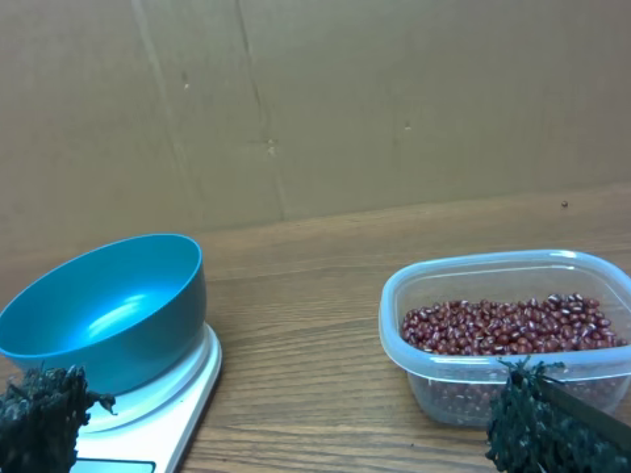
Operator: Is the gripper currently to the right of the blue bowl seen at (x=108, y=315), so that it must move left? Answer yes or no.
Robot: yes
Operator: What's the horizontal offset of the white scale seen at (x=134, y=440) from the tool tip in this view in m?
Robot: left by 0.115 m
Operator: How far ahead along the tool axis is the white scale from the TCP in m?
Robot: 0.140 m
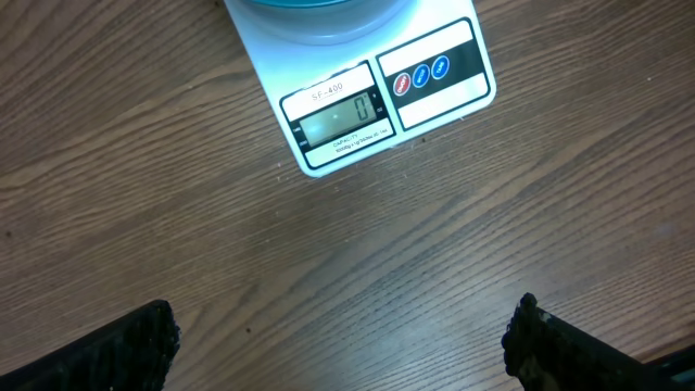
Operator: Is the gripper currently to the right of the white scale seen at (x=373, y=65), so that it must move left? Answer yes or no.
Robot: no
Operator: How far ahead along the tool axis is the white scale from the TCP in m?
Robot: 0.185 m
